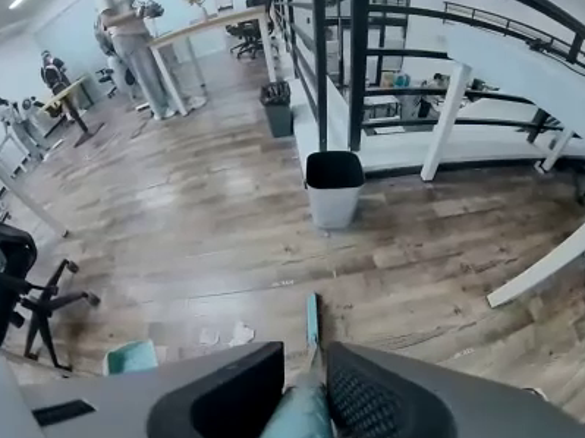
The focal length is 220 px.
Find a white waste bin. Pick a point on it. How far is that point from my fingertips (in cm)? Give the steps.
Where the fingertips would meet: at (295, 339), depth ≈ 10.7 cm
White waste bin: at (335, 173), depth ≈ 94.7 cm
Forward = object depth - fingertip depth = 94.7 - 10.7 = 84.0 cm
Right of the fingertips ≈ 12.1 cm
Down from the fingertips ≈ -32.5 cm
Distance = √(forward² + right² + down²) = √(84.0² + 12.1² + (-32.5)²) = 90.9 cm
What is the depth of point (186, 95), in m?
1.833
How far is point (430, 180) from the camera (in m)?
1.121
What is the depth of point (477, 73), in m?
0.553
